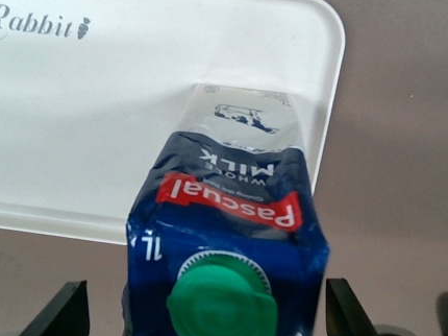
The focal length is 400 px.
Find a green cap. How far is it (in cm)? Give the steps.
Location: (223, 307)
Edges: (168, 306), (276, 306)
Size in pixels = 276 - 168 = 108 px
True size ≈ 3.5 cm
Depth = focal length * true size / size in pixels = 400 * 3.5 / 108 = 13.0 cm
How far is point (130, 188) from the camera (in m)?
0.34
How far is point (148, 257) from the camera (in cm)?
13.6
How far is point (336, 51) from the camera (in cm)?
29.9
